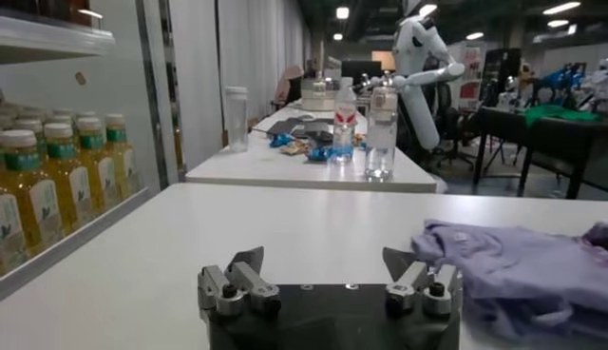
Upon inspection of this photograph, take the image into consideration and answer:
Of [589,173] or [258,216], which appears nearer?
[258,216]

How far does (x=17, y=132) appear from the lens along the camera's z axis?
483 millimetres

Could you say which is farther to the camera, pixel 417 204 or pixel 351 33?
pixel 351 33

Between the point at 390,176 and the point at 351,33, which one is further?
the point at 351,33

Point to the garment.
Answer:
(518, 271)

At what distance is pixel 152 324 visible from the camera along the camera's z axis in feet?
0.972

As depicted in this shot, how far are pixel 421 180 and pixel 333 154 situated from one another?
263 millimetres

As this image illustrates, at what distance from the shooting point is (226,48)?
10.133 feet

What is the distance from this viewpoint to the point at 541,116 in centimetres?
222.6

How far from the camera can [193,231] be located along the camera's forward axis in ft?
1.545

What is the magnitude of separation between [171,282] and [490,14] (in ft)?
23.919

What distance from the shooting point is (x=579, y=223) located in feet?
1.689

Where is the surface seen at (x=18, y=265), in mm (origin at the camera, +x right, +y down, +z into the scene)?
(-424, 127, 461)

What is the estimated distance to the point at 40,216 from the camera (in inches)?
19.56

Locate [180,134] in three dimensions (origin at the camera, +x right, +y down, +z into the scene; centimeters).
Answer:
(-30.3, -11.0, 76.1)

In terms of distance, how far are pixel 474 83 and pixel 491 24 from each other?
78.28 inches

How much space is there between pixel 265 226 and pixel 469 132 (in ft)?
11.772

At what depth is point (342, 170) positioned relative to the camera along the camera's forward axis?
781 mm
